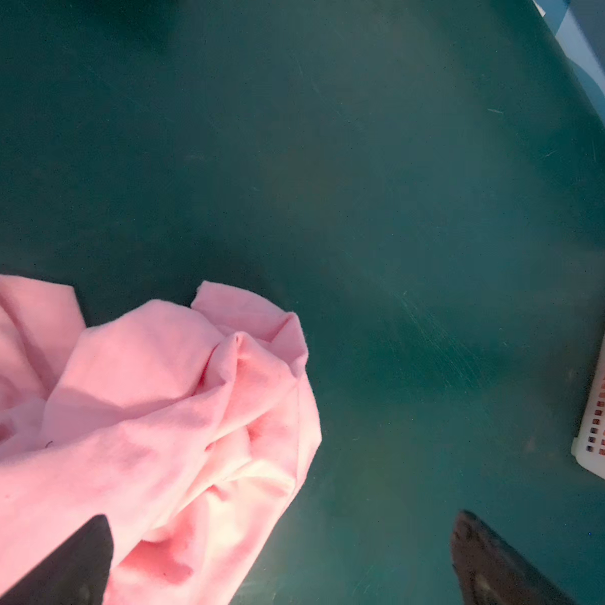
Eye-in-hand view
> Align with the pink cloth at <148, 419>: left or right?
left
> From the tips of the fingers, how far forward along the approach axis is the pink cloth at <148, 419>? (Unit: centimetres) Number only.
5
